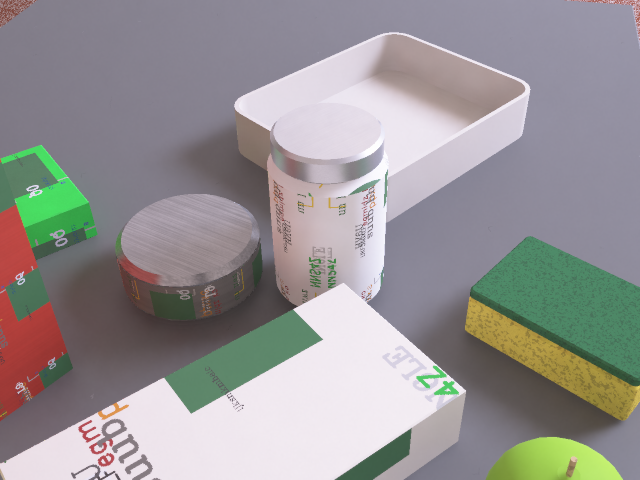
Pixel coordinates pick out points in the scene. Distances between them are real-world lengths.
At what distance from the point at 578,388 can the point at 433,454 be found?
0.282 feet

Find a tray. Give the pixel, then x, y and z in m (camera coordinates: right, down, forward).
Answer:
(407, 106), at (0.072, -0.109, 0.616)

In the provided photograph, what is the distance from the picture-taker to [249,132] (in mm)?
547

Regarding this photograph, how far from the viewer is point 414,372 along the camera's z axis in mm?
352

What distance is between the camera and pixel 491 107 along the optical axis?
1.990 feet

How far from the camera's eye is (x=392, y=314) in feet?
1.436

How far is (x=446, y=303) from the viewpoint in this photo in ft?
1.456

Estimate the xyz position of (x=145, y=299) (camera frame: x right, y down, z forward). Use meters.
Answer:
(-0.099, 0.034, 0.428)

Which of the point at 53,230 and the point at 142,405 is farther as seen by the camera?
the point at 53,230

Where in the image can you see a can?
(190, 257)

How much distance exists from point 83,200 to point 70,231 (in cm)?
2.2

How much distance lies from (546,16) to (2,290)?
0.604 metres

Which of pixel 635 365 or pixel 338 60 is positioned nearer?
pixel 635 365

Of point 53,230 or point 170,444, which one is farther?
point 53,230

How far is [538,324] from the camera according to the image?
384 millimetres

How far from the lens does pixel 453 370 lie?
404mm

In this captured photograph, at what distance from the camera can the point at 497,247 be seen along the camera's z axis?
18.97 inches

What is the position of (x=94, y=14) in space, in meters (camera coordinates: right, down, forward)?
(-0.234, -0.234, 0.780)

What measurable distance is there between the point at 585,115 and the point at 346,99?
7.62 inches
